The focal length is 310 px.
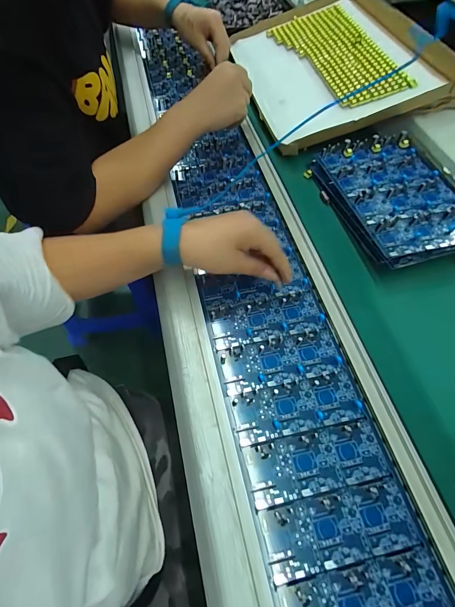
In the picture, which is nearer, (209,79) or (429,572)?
(429,572)

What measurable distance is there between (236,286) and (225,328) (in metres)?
0.057

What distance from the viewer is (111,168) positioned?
0.391m

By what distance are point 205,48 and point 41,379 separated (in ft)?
2.157

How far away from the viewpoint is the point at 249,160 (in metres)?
0.495

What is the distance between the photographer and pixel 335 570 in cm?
28.1

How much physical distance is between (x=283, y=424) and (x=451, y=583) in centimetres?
16.3

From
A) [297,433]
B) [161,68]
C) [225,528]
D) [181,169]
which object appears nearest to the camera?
[225,528]

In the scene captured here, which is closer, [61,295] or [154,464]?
[61,295]

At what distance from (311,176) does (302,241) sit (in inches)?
4.35

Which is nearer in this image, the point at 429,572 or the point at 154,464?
the point at 429,572

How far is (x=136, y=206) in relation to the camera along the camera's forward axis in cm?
42.6

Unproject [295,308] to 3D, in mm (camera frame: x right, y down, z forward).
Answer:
(77, 3, 381)

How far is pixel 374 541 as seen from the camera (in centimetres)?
29.3

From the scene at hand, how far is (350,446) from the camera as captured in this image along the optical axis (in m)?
0.323

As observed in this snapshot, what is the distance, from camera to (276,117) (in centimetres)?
51.3

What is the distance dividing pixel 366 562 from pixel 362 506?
3.7cm

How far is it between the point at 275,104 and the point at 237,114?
0.472ft

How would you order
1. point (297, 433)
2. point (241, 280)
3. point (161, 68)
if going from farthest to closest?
1. point (161, 68)
2. point (241, 280)
3. point (297, 433)

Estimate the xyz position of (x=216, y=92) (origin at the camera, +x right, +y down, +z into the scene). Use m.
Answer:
(-0.017, -0.283, 0.392)

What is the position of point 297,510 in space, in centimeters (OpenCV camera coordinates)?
(5.8, 17.8, 29.6)

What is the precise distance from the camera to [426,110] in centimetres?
72.8

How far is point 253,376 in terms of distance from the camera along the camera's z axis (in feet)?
1.122
